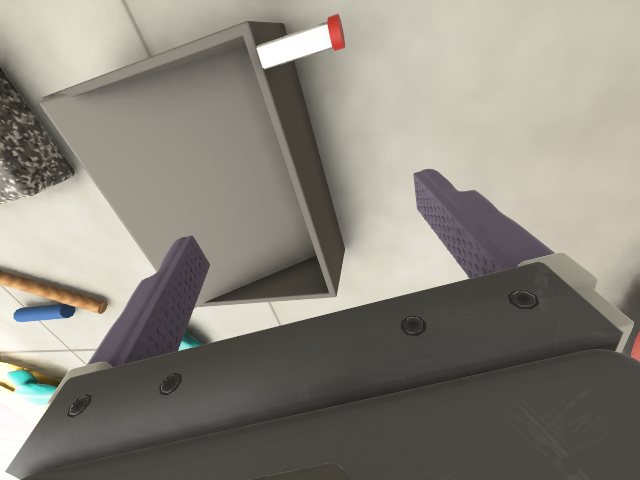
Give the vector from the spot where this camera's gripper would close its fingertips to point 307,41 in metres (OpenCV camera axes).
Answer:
(-0.001, -0.129, 0.060)

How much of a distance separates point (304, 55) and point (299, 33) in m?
0.01

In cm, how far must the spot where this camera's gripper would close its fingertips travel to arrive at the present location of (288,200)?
24.2

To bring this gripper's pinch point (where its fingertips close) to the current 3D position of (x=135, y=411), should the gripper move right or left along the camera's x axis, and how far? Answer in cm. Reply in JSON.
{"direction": "left", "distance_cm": 2.9}

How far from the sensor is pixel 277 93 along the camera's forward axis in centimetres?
26.0

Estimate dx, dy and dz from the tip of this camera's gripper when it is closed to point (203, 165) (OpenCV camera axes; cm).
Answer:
(-12.2, -7.4, 18.7)

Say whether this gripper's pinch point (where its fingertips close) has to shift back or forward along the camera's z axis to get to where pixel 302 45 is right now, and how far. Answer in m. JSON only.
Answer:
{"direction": "forward", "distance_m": 0.062}

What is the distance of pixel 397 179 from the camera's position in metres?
0.37

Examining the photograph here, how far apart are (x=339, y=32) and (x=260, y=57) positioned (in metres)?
0.06

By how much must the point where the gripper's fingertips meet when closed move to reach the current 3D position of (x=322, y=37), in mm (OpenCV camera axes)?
(9, -130, 57)

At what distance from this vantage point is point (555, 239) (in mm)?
382

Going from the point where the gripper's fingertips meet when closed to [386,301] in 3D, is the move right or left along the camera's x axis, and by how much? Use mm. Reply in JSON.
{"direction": "right", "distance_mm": 22}

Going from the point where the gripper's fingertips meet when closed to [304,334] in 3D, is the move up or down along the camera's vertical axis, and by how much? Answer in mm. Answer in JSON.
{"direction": "down", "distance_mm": 29}

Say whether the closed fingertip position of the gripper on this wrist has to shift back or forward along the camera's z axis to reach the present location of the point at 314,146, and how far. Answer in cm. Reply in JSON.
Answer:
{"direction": "forward", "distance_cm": 20.0}

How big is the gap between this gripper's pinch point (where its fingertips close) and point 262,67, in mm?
145

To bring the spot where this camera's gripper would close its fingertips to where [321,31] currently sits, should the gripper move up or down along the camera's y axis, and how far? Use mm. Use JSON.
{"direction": "up", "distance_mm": 133}

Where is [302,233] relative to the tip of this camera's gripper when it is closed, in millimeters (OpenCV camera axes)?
(-17, 0, 263)

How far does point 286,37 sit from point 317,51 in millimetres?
23

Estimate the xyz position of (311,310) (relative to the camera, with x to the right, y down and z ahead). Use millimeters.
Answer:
(-15, 123, 533)

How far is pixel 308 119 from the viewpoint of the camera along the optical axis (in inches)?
13.49
